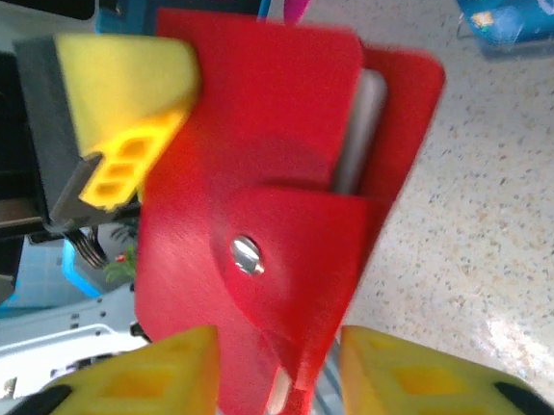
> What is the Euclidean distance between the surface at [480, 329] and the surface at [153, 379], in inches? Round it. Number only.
9
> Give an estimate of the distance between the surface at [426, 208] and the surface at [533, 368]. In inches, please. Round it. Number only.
5
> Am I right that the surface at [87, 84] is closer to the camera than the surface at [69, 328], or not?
Yes.
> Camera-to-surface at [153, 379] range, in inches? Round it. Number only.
3
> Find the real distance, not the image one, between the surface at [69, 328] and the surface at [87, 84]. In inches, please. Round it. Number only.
14
